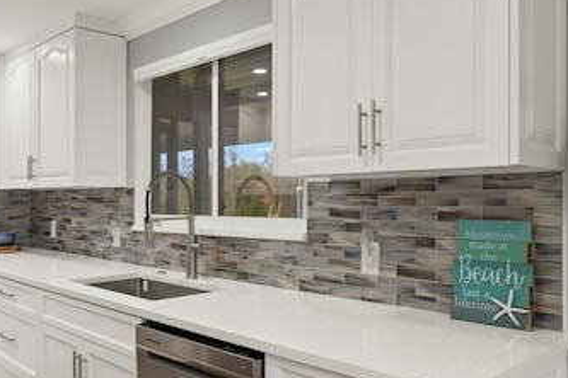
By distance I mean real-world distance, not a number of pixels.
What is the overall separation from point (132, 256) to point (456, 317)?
2115 millimetres

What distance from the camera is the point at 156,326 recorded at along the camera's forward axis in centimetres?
198

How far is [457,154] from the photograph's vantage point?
1.53 meters

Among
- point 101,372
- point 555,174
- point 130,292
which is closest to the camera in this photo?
point 555,174

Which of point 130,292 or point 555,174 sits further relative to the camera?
point 130,292

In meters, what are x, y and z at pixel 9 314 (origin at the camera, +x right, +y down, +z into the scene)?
(-1.47, 0.67, 2.94)

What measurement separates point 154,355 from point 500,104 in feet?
4.43

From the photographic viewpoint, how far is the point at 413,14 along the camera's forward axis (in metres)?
1.62

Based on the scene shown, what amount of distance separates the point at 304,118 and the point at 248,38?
2.90ft

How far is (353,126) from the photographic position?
1.75m

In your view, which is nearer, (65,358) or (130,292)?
(65,358)

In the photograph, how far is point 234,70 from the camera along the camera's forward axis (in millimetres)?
2873

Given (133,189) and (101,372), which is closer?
(101,372)

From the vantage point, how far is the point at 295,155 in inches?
75.7

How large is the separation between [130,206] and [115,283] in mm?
666

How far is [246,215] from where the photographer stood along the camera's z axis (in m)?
2.80

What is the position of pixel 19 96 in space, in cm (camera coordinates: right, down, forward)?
(-179, -63, 374)

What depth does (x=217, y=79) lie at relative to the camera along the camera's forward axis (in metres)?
2.95

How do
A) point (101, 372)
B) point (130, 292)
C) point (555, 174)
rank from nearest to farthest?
point (555, 174), point (101, 372), point (130, 292)

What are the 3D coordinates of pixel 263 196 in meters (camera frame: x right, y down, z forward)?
(-0.10, 0.04, 2.72)

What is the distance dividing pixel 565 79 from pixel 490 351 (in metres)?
0.81

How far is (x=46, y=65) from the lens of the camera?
345 cm

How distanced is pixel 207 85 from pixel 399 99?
160 centimetres
